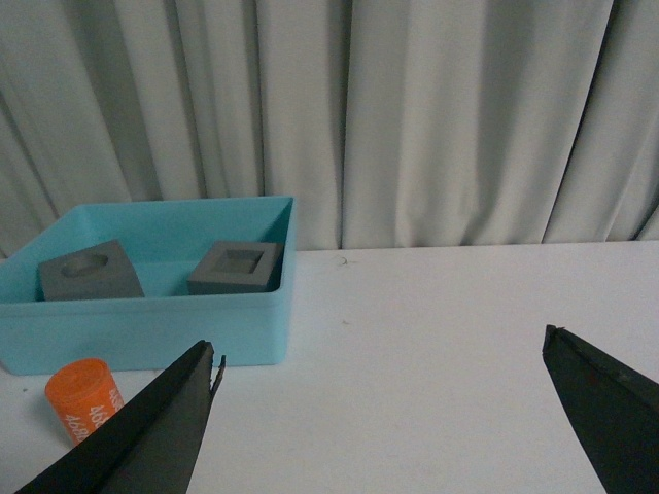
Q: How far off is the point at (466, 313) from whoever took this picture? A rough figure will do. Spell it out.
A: five hundred fourteen millimetres
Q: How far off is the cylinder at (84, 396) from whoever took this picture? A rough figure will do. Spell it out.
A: three hundred twenty millimetres
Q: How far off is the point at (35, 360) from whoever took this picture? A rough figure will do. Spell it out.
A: four hundred thirty-four millimetres
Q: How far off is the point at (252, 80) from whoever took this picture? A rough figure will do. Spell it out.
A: five hundred thirteen millimetres
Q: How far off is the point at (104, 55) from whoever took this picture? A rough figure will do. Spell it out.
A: five hundred four millimetres
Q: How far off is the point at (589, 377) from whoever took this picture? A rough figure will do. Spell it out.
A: eighty-four millimetres
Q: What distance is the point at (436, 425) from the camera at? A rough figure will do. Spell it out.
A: three hundred seventy-seven millimetres
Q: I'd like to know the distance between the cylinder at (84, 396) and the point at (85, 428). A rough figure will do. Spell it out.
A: thirty-four millimetres
